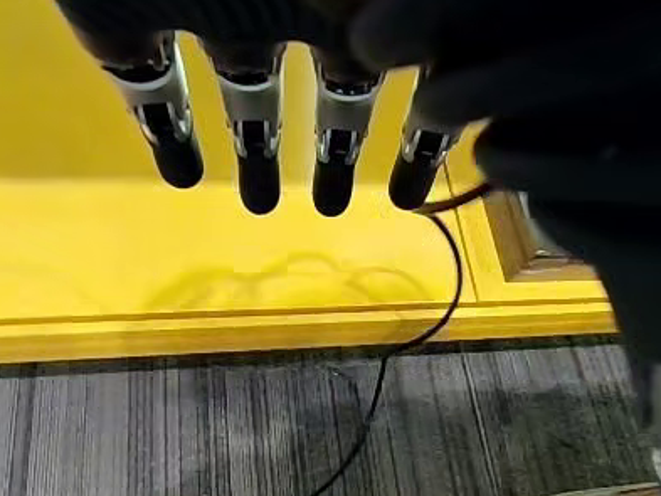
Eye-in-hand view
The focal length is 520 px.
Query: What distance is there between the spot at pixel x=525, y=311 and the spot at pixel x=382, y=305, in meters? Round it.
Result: roughly 0.12 m
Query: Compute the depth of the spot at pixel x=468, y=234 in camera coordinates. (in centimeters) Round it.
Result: roughly 46 cm
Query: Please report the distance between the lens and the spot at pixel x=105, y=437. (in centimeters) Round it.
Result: roughly 51 cm
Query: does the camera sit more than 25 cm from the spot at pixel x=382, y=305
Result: yes
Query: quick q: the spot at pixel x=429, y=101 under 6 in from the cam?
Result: yes
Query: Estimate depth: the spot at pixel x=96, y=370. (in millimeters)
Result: roughly 539 mm
